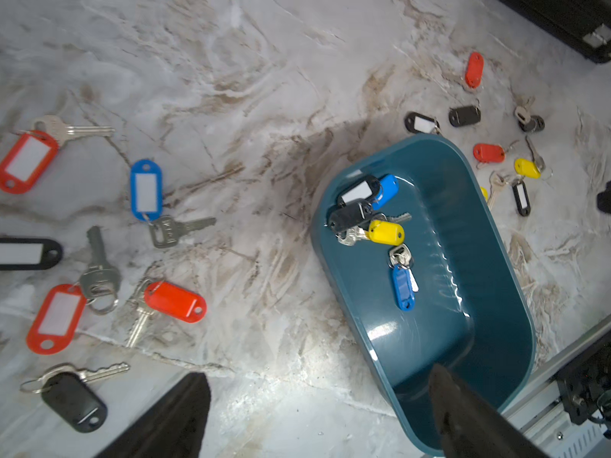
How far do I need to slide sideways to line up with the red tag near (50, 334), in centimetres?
The lateral move that lines the hand up with the red tag near (50, 334) is 18.0 centimetres left.
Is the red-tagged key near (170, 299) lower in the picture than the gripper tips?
No.
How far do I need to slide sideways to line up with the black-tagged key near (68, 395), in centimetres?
The lateral move that lines the hand up with the black-tagged key near (68, 395) is 18.5 centimetres left.
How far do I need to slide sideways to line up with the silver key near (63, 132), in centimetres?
The lateral move that lines the hand up with the silver key near (63, 132) is 19.9 centimetres left.
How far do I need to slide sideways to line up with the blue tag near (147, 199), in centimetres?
The lateral move that lines the hand up with the blue tag near (147, 199) is 14.2 centimetres left.
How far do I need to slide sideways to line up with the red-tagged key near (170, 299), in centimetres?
The lateral move that lines the hand up with the red-tagged key near (170, 299) is 12.3 centimetres left.
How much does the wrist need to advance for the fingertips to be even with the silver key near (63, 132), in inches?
Depth-wise, along the approach, the silver key near (63, 132) lies in front of the fingers by 5.9 inches.
